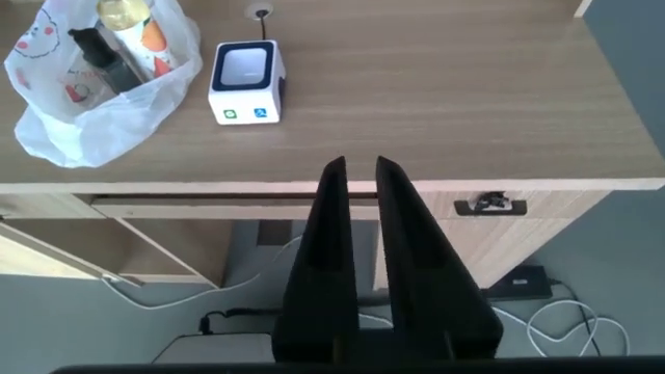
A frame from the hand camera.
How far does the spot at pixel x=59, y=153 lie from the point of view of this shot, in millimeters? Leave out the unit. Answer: 449
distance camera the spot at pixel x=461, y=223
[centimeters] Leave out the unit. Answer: 58.5
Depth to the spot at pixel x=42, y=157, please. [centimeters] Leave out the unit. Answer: 45.3
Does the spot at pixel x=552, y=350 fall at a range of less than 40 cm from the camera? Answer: nope
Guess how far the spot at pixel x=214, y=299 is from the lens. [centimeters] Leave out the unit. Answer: 105.8
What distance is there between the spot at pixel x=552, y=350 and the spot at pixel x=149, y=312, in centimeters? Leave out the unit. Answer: 121.2
